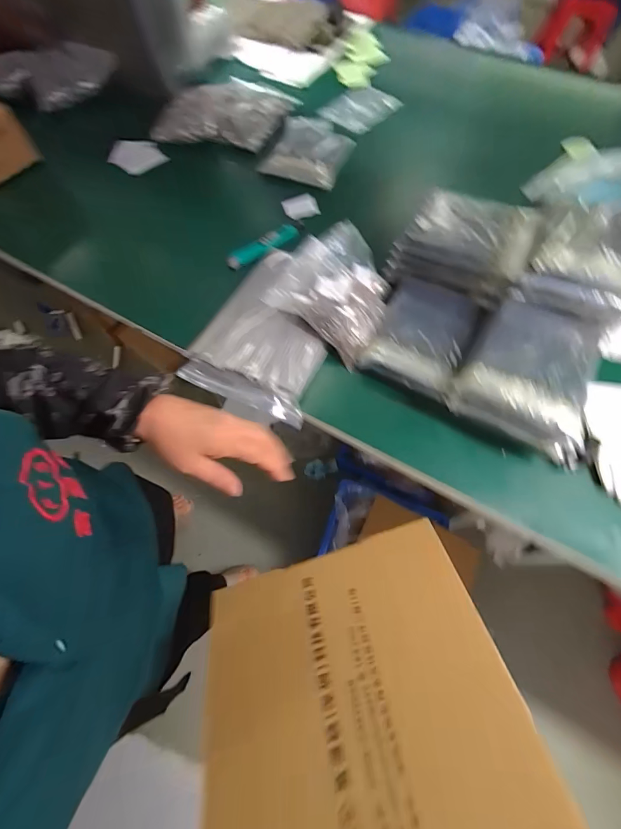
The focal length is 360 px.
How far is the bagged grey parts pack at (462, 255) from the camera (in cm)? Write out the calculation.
Opposite edges: (402, 233), (528, 262)
Real size ≈ 20.8 cm
Size in the image = sqrt((528 - 402)^2 + (262 - 233)^2) = 129 px
Depth = focal length * real size / size in the image = 360 * 20.8 / 129 = 58.0 cm
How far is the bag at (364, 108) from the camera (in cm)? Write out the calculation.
Opposite edges: (316, 115), (402, 105)
Real size ≈ 21.9 cm
Size in the image = sqrt((402 - 316)^2 + (115 - 105)^2) = 87 px
Depth = focal length * real size / size in the image = 360 * 21.9 / 87 = 90.6 cm
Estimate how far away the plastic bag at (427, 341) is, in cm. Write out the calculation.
Opposite edges: (443, 286), (400, 385)
Real size ≈ 17.2 cm
Size in the image = sqrt((443 - 400)^2 + (385 - 286)^2) = 108 px
Depth = focal length * real size / size in the image = 360 * 17.2 / 108 = 57.3 cm
